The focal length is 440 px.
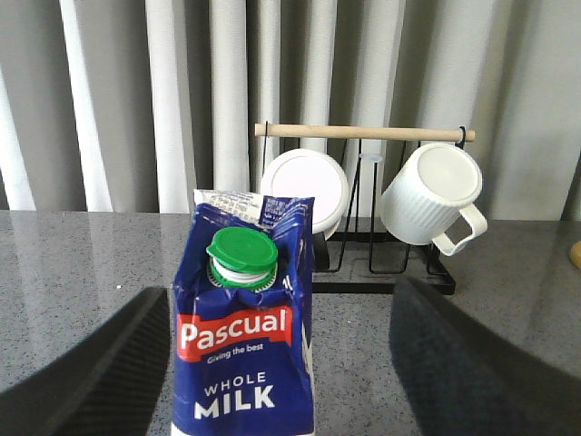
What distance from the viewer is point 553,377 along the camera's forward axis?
0.070 m

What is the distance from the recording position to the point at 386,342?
0.428 meters

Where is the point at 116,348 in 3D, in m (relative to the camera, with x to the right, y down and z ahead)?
(-0.031, 0.027, 0.080)

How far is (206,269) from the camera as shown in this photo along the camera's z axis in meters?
0.196

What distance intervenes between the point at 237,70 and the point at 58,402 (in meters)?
0.563

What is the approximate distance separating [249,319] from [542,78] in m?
0.622

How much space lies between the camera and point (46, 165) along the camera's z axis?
0.653 m

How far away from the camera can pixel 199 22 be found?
1.976ft

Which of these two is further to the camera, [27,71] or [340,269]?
[27,71]

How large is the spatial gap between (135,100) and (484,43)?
47.9 centimetres

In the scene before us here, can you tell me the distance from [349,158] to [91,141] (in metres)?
0.357

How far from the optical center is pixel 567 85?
628 mm

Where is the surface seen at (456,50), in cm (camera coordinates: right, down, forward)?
(22.1, -19.8, 60.1)

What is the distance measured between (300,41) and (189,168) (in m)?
0.236

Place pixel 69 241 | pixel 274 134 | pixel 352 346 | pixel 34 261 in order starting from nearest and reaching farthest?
pixel 352 346 → pixel 274 134 → pixel 34 261 → pixel 69 241

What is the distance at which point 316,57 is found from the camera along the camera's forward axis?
58.9 centimetres

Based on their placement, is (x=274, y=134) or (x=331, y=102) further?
(x=331, y=102)

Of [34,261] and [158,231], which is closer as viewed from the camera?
[34,261]

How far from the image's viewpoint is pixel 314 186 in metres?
0.422

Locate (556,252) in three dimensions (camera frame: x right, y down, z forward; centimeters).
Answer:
(37.1, 7.6, 62.7)

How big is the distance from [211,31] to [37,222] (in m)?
0.358

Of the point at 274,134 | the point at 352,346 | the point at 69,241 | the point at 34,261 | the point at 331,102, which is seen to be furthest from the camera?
the point at 331,102

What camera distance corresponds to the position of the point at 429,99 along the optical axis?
645 millimetres
